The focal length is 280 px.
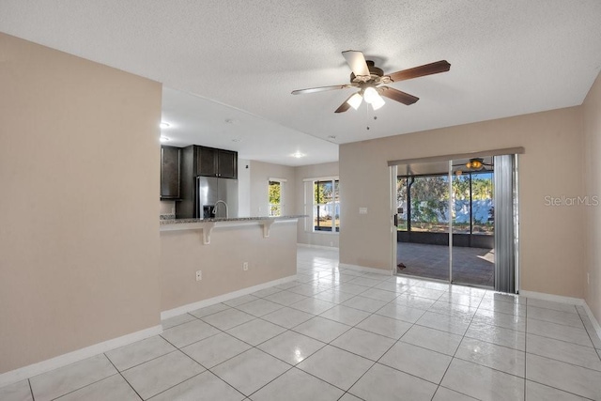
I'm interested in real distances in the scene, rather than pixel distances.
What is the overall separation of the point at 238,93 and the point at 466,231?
7086 millimetres

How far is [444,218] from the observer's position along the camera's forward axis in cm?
569

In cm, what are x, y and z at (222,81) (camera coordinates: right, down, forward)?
(-79, -121, 284)

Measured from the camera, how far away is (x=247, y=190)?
26.2 feet

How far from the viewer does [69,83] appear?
2291 millimetres

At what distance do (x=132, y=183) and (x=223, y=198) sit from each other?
3.84 meters

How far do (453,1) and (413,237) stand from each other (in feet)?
26.0

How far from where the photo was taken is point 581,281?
3467mm

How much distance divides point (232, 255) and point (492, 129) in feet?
13.6

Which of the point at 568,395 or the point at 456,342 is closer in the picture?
the point at 568,395

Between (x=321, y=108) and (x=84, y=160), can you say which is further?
(x=321, y=108)

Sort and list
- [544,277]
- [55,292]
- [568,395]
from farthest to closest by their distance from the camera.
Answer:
1. [544,277]
2. [55,292]
3. [568,395]

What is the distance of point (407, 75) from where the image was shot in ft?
7.16

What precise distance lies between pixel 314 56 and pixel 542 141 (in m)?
3.41

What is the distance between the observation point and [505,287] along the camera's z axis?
4.03 metres

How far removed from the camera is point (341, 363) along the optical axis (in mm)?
2207

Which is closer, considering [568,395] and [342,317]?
[568,395]

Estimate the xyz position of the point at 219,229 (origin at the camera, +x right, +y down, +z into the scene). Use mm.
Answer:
(-1055, 378, 3648)

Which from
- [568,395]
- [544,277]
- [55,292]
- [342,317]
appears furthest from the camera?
[544,277]

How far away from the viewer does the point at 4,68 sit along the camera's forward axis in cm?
200

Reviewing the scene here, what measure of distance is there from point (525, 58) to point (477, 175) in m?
3.36

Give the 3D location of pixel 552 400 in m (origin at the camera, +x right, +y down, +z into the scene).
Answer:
(1.61, 1.28, 1.80)

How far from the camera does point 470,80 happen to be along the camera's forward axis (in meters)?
2.82
